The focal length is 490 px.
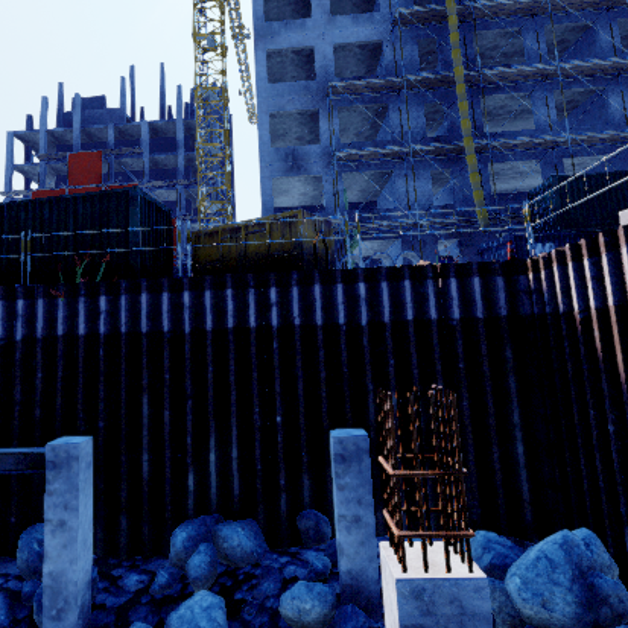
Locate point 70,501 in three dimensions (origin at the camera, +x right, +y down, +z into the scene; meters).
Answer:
(-4.24, 3.20, 8.26)

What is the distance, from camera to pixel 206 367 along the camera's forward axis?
10.9 metres

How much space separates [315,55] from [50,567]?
92.3ft

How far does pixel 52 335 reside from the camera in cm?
1087

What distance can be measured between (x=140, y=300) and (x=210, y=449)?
146 inches

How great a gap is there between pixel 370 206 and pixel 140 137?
3420 centimetres

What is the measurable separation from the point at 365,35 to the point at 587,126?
13369 mm

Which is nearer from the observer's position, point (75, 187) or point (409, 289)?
point (409, 289)

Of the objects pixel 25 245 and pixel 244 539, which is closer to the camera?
pixel 244 539

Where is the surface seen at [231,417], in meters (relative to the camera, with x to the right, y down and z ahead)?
(-1.89, 2.23, 10.88)

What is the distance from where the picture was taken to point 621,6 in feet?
93.7

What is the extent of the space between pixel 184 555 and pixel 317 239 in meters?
7.23

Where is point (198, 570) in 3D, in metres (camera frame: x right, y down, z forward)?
(-2.22, 4.72, 9.33)

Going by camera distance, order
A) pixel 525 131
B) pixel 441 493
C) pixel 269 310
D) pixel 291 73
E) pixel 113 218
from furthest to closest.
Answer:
pixel 291 73 → pixel 525 131 → pixel 113 218 → pixel 269 310 → pixel 441 493

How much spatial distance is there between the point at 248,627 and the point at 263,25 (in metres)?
29.7

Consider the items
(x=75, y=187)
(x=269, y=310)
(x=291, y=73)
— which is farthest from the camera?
(x=75, y=187)

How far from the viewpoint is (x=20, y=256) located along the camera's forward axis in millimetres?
11080

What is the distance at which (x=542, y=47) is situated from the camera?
2845cm

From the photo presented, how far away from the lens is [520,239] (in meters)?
22.2

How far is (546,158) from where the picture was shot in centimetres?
2812

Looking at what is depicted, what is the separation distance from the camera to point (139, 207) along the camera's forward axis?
1206 cm

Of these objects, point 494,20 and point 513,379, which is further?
point 494,20

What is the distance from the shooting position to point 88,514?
870 cm
